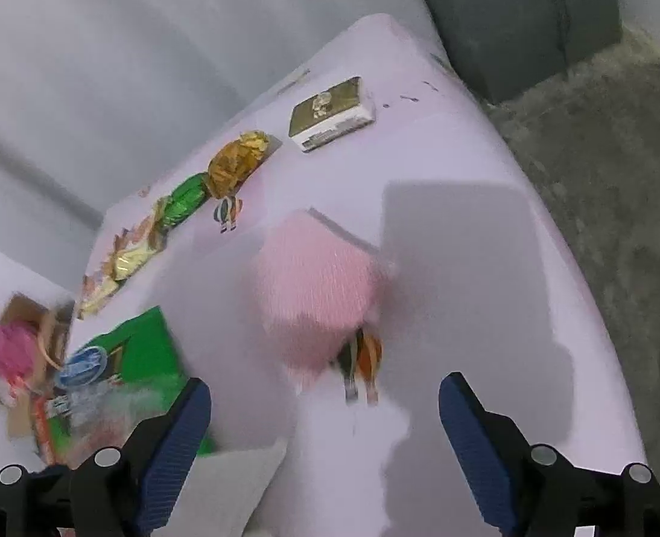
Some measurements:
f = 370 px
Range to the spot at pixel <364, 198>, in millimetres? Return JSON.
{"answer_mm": 267}
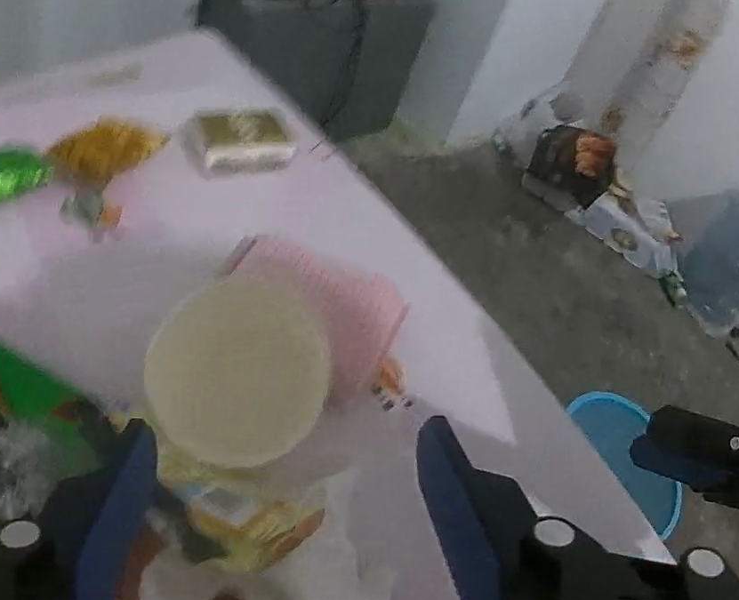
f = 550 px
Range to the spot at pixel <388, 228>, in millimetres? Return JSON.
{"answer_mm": 436}
